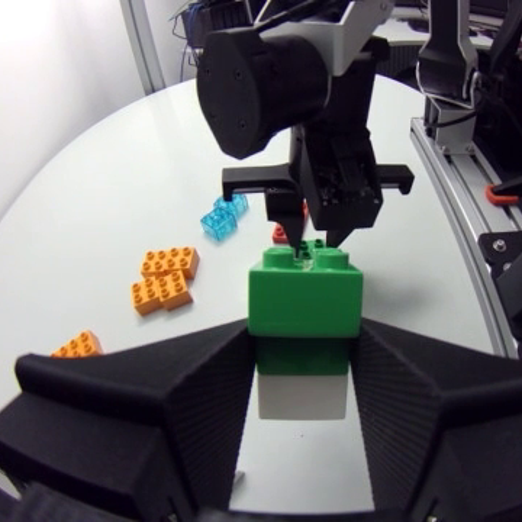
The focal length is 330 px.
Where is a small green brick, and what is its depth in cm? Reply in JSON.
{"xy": [305, 289], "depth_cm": 9.8}
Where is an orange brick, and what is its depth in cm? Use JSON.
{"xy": [81, 347], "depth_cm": 27.3}
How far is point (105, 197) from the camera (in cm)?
49.6
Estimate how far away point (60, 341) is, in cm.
30.0
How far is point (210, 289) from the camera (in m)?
0.338
